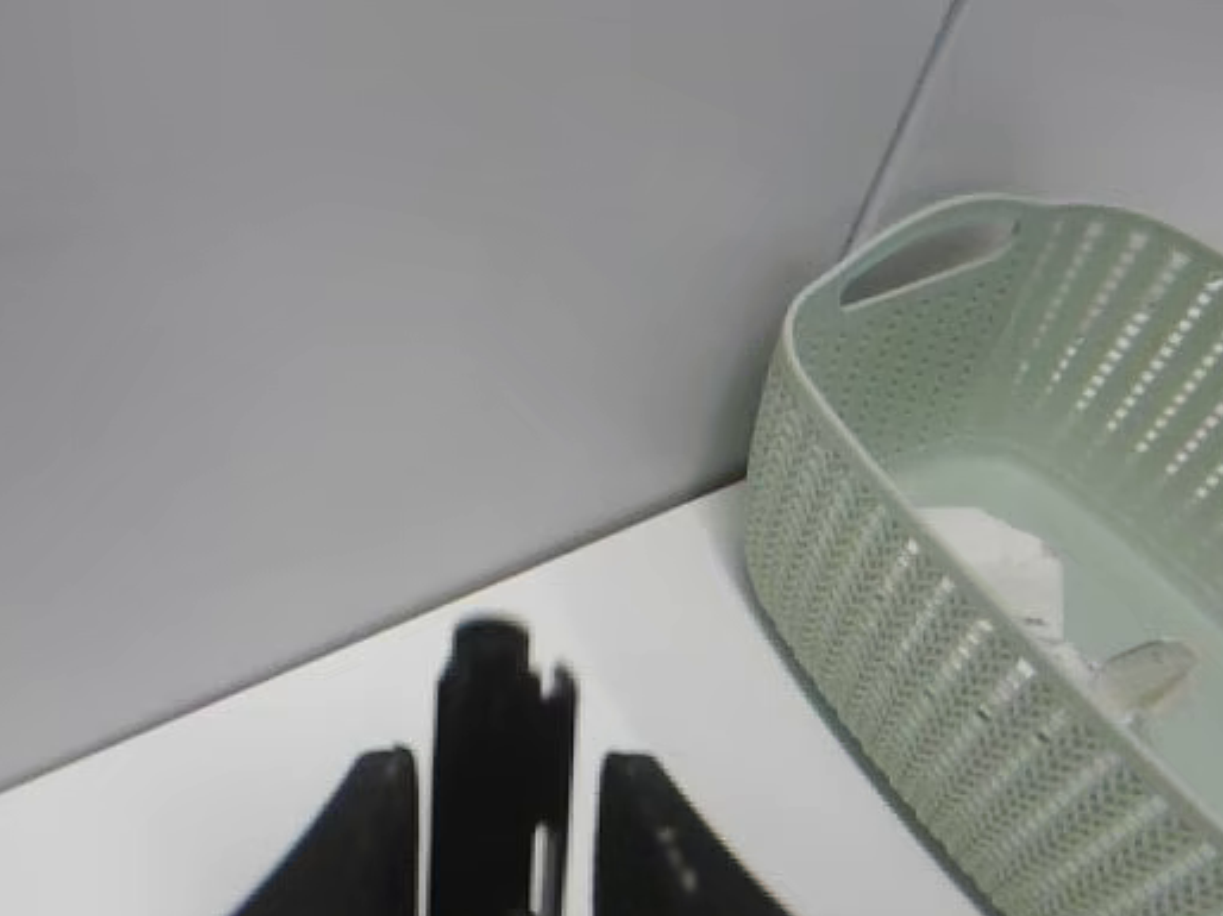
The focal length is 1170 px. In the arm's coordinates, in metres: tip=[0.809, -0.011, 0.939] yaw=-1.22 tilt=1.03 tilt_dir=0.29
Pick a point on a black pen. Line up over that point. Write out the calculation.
Black pen: pixel (491, 829)
Where the gripper would land: (501, 828)
Error right in the picture ≈ -0.001 m
Error up in the picture ≈ -0.004 m
Picture right, in the arm's axes = (cos(yaw), sin(yaw)) = (cos(-1.22), sin(-1.22)) = (0.344, -0.939)
Picture up, in the arm's axes = (-sin(yaw), cos(yaw)) = (0.939, 0.344)
Move = error right × picture right + error up × picture up = -0.001 × (0.344, -0.939) + (-0.004) × (0.939, 0.344) = (-0.004, 0.000) m
New position = tip + move = (0.809, -0.011) + (-0.004, 0.000) = (0.805, -0.011) m
Distance to move = √((-0.004)² + 0.000²) = 0.004 m
Lined up before the move (within 0.02 m)? 0.004 < 0.02, so yes
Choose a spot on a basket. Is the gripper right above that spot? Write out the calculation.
Basket: pixel (955, 686)
Where the gripper would land: (501, 828)
Error right in the picture ≈ 0.107 m
Error up in the picture ≈ 0.077 m
Picture right, in the arm's axes = (cos(yaw), sin(yaw)) = (cos(-1.22), sin(-1.22)) = (0.344, -0.939)
Picture up, in the arm's axes = (-sin(yaw), cos(yaw)) = (0.939, 0.344)
Move = error right × picture right + error up × picture up = 0.107 × (0.344, -0.939) + 0.077 × (0.939, 0.344) = (0.109, -0.074) m
New position = tip + move = (0.809, -0.011) + (0.109, -0.074) = (0.918, -0.085) m
Distance to move = √(0.109² + (-0.074)²) = 0.132 m
Lined up (within 0.02 m)? 0.132 ≥ 0.02, so no
